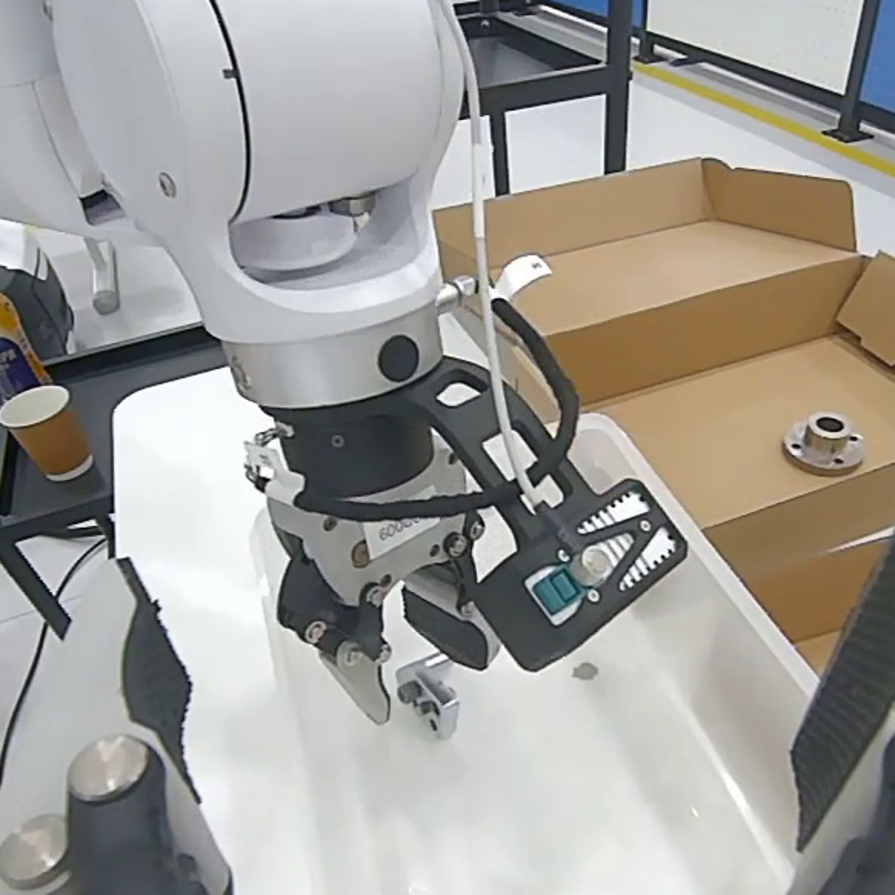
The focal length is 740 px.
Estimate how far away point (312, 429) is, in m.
0.257
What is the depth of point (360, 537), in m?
0.285
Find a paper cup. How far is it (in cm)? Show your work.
Pixel: (40, 419)
Edge pixels: (26, 389), (62, 480)
Apparent span = √((62 − 26)² + (480 − 389)²) = 98 px
Real span ≈ 11.7 cm
Depth = focal length × real span ÷ apparent span = 740 × 11.7 ÷ 98 = 88.3 cm
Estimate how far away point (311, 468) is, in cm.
26.7
